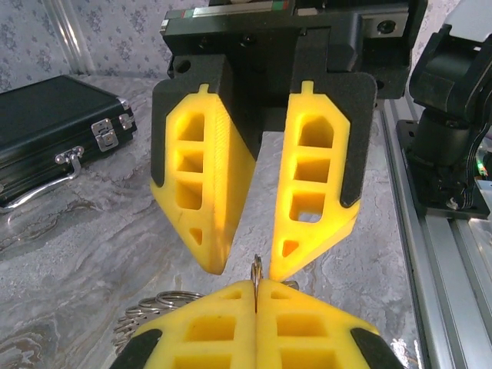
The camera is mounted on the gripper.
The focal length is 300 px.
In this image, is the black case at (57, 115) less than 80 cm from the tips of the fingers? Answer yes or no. Yes
